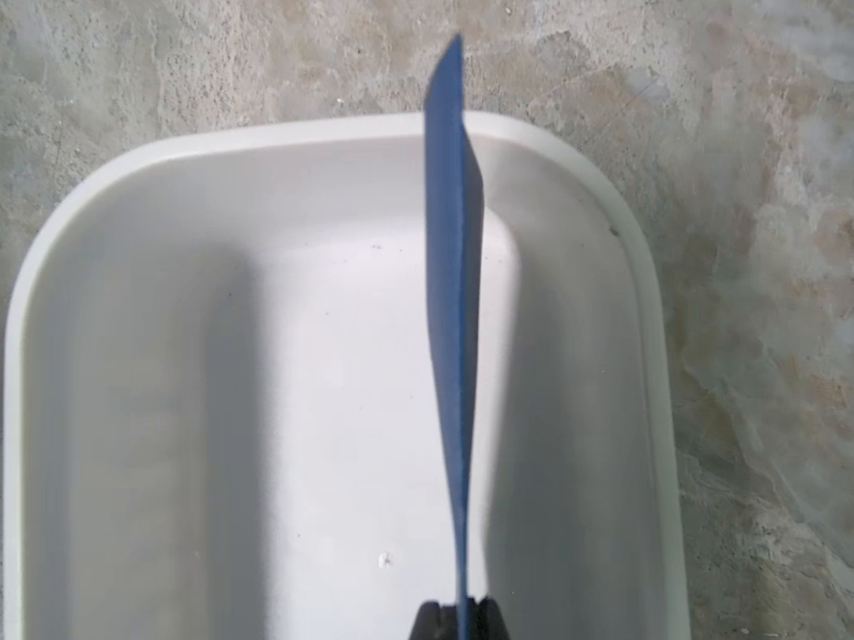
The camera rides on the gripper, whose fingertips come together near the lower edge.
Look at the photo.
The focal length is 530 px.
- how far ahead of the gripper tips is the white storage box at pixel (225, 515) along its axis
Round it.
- About 8 cm
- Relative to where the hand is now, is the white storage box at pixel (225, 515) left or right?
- Left
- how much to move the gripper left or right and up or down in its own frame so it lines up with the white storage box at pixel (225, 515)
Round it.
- Left 8 cm, then down 6 cm
